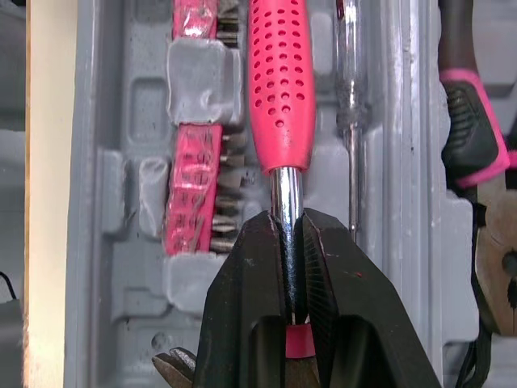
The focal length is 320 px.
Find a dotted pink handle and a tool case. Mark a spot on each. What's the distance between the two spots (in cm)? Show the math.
Dotted pink handle: pixel (283, 97), depth ≈ 10.4 cm
Tool case: pixel (135, 298), depth ≈ 11.4 cm
Difference across the image ≈ 8.8 cm
Depth difference = 11.4 − 10.4 = 1.0 cm
Distance = √(difference across the image² + depth difference²) = √(8.8² + 1.0²) = 8.9 cm
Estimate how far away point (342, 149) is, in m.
0.114
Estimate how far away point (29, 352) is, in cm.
12.7
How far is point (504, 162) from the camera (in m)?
0.112
